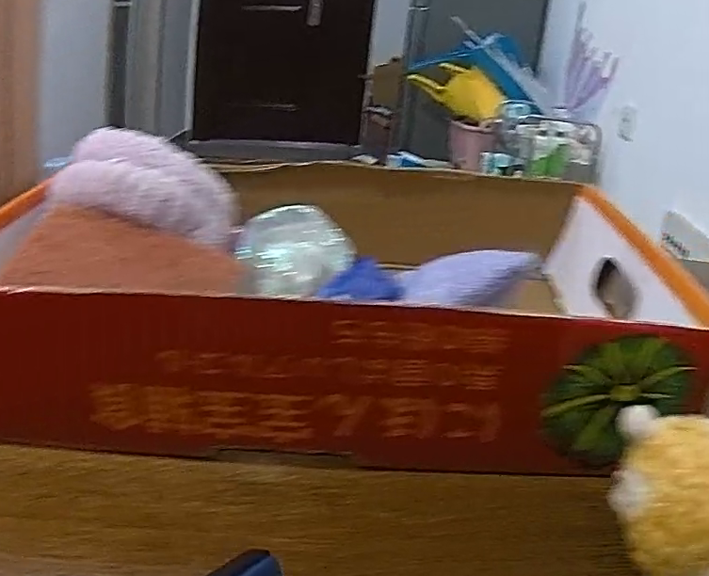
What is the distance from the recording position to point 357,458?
0.858ft

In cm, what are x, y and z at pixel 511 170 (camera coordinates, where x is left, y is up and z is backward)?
(-45.5, 35.3, -204.2)

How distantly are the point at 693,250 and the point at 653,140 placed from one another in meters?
0.387

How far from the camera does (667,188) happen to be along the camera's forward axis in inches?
56.37

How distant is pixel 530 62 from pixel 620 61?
1068 mm

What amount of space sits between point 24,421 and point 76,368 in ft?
0.132

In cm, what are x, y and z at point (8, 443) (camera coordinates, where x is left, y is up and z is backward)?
(14.9, -5.9, -26.8)

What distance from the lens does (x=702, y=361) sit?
0.781 ft

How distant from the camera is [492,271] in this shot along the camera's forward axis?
261 millimetres

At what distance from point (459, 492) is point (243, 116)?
15.452 feet

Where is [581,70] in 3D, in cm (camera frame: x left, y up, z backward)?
(-71.0, 73.4, -215.8)

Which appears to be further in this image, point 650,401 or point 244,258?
point 244,258

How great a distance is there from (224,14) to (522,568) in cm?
475.6

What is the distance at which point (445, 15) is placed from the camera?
2.776 m

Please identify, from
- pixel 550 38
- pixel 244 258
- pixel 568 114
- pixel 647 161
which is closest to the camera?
pixel 244 258

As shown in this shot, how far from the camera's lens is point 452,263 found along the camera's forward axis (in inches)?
11.96

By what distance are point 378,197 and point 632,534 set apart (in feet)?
0.963

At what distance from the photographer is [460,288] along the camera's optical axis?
264 millimetres

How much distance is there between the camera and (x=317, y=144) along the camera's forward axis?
473.4cm

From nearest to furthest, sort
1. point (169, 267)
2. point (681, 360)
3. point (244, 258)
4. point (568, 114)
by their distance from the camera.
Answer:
point (681, 360), point (169, 267), point (244, 258), point (568, 114)

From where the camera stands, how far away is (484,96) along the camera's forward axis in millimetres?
2455

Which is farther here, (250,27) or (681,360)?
(250,27)

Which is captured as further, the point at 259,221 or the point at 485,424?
the point at 259,221
